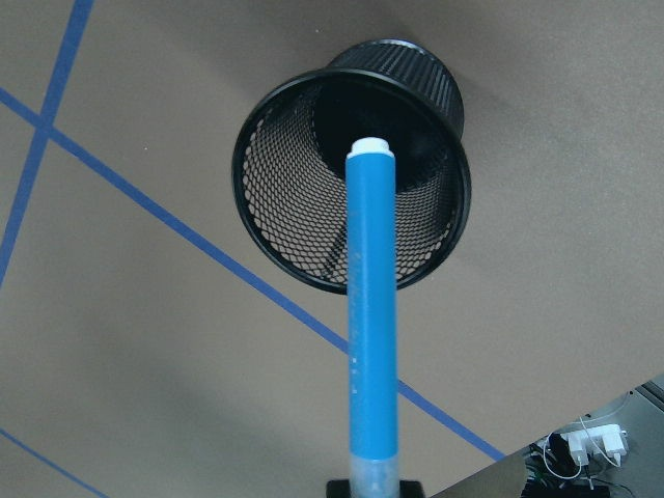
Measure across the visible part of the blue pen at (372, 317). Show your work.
Physical span ≈ 1.4 cm
Opposite edges: (349, 318), (396, 317)
Span in pixels = sqrt((396 - 349)^2 + (318 - 317)^2) = 47 px
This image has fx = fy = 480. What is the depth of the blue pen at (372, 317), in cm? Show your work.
Depth = focal length * physical span / span in pixels = 480 * 1.4 / 47 = 14.3 cm
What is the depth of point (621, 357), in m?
0.30
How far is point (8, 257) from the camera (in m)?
0.39
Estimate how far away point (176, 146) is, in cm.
30.0
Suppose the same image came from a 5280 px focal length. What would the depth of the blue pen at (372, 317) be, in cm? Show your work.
Depth = focal length * physical span / span in pixels = 5280 * 1.4 / 47 = 157.3 cm
